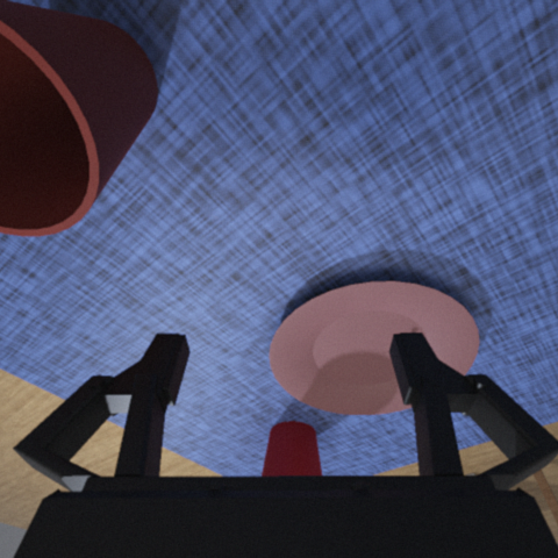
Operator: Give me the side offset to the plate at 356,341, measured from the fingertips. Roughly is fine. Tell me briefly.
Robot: Looks like 0.06 metres right.
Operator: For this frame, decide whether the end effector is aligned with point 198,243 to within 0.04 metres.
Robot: No.
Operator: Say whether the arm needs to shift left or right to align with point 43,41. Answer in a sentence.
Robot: The answer is left.
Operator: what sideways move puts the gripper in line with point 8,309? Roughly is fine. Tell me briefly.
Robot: Around 0.24 metres left.
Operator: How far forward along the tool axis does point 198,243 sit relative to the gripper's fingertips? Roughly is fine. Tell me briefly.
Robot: Roughly 0.12 metres.
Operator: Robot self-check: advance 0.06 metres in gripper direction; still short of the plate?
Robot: Yes.
